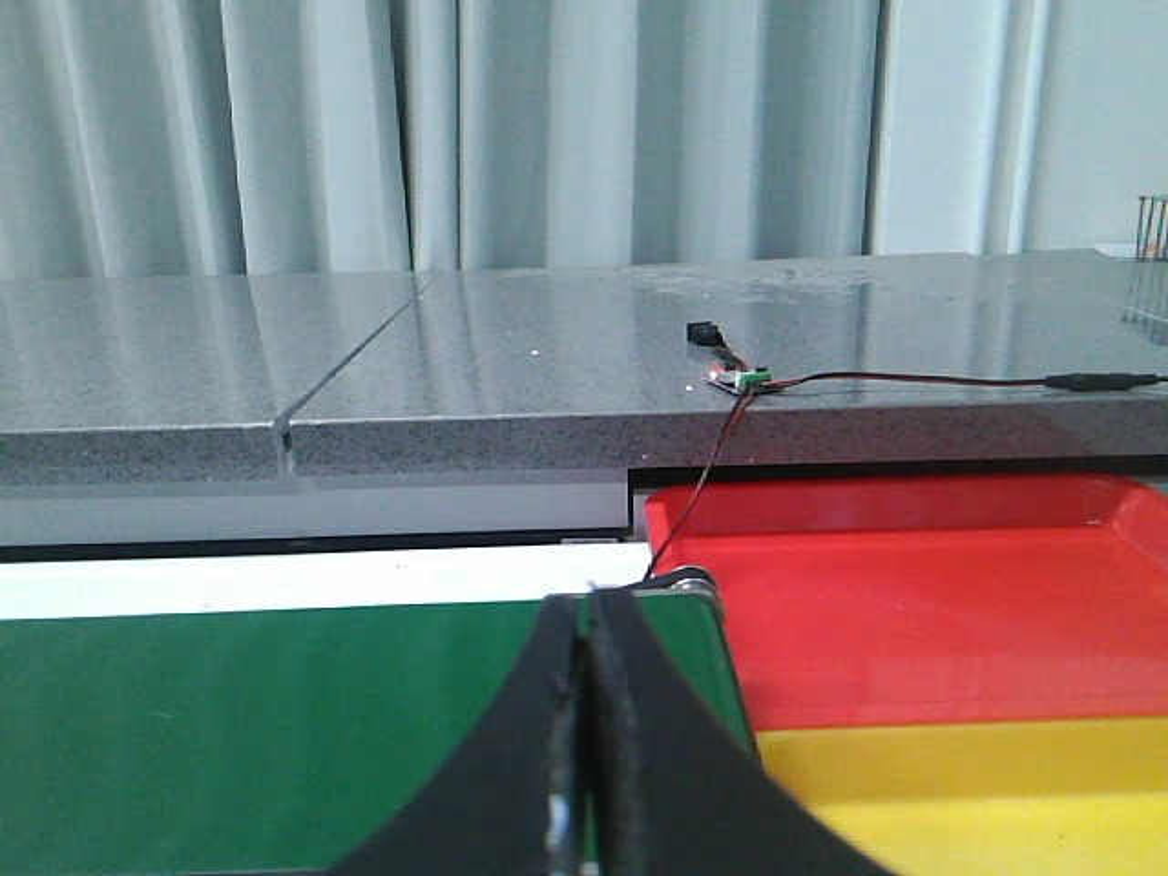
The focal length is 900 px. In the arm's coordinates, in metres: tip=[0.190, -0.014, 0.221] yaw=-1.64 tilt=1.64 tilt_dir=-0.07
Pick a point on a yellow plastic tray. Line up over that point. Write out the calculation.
Yellow plastic tray: pixel (1028, 798)
Going straight down, the gripper lands: below the image
Error right in the image: about 0.173 m
Error up in the image: about 0.209 m
Image right, in the arm's axes = (cos(yaw), sin(yaw)) = (cos(-1.64), sin(-1.64)) = (-0.069, -0.998)
Image up, in the arm's axes = (-sin(yaw), cos(yaw)) = (0.998, -0.069)
Move = error right * image right + error up * image up = 0.173 * (-0.069, -0.998) + 0.209 * (0.998, -0.069) = (0.197, -0.187) m
Goal = tip + move = (0.190, -0.014) + (0.197, -0.187) = (0.387, -0.201) m
Distance to move = sqrt(0.197^2 + (-0.187)^2) = 0.272 m
Lined up before the move (within 0.02 m)? 0.272 >= 0.02, so no
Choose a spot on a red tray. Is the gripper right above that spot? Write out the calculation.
Red tray: pixel (889, 601)
Going straight down, the gripper lands: below the image
Error right in the image: about 0.168 m
Error up in the image: about 0.368 m
Image right, in the arm's axes = (cos(yaw), sin(yaw)) = (cos(-1.64), sin(-1.64)) = (-0.069, -0.998)
Image up, in the arm's axes = (-sin(yaw), cos(yaw)) = (0.998, -0.069)
Move = error right * image right + error up * image up = 0.168 * (-0.069, -0.998) + 0.368 * (0.998, -0.069) = (0.356, -0.193) m
Goal = tip + move = (0.190, -0.014) + (0.356, -0.193) = (0.546, -0.207) m
Distance to move = sqrt(0.356^2 + (-0.193)^2) = 0.405 m
Lined up (within 0.02 m)? 0.405 >= 0.02, so no
